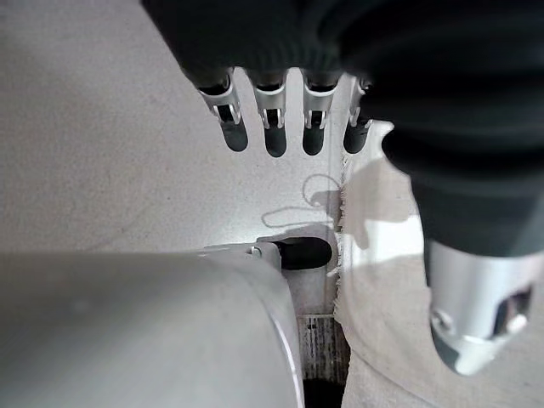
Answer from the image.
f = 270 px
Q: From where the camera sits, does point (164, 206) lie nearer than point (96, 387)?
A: no
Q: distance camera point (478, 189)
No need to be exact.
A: ~6 cm
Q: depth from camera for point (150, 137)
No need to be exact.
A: ~66 cm
